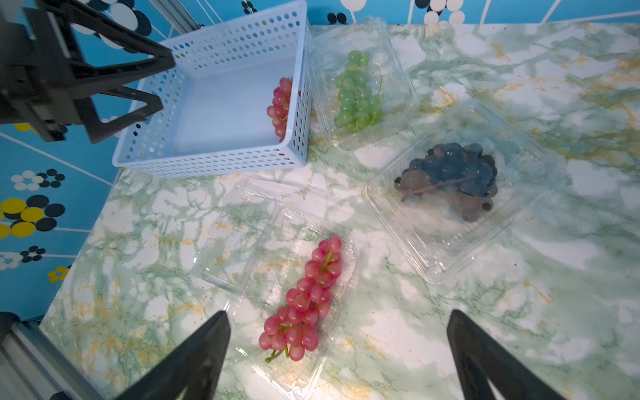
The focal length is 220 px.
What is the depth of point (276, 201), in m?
0.36
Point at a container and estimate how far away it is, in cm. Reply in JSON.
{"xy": [354, 54], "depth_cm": 37.0}
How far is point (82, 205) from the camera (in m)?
0.50
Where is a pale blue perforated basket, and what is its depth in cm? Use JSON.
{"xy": [212, 134], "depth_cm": 44.6}
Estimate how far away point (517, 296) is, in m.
0.25
